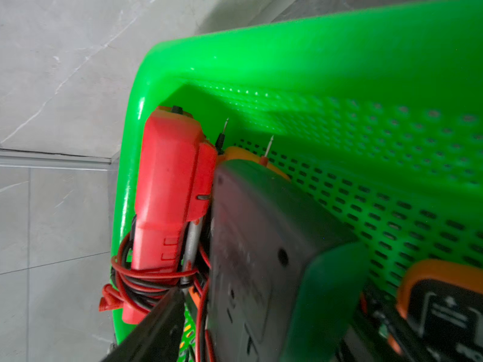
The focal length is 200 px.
**Which side of the red meter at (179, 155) is the orange multimeter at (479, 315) on, left or right?**
right

**To bring the red meter within the gripper's grasp, should the gripper travel toward the camera image's left side?**
yes

**Suppose a hand presses on the camera-view left side of the orange multimeter and shoves it sideways; will the orange multimeter go away from the gripper or toward the gripper?**
away from the gripper

**If the red meter and the orange multimeter swapped places, would the red meter look bigger to the camera afterward?**
yes

